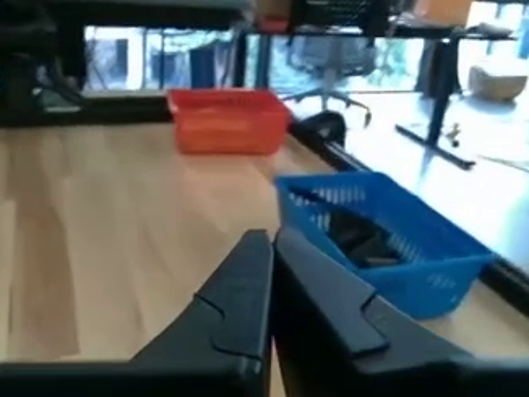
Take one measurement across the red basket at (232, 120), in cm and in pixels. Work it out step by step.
Actual size ≈ 13.8 cm
Edges: (176, 122), (288, 122)
Size in the image = 288 - 176 = 112 px
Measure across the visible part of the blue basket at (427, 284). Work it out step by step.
Actual size ≈ 16.0 cm
Edges: (303, 177), (465, 294)
Size in the image = √((465 - 303)² + (294 - 177)²) = 200 px
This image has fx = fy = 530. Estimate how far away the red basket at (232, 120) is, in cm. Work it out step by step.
Distance = focal length · actual size / size in the image = 530 · 13.8 / 112 = 65.3 cm
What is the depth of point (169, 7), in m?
1.04
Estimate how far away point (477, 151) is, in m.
3.33
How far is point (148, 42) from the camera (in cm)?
356.6
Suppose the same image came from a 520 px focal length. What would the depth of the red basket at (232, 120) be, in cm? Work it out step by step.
Distance = focal length · actual size / size in the image = 520 · 13.8 / 112 = 64.1 cm
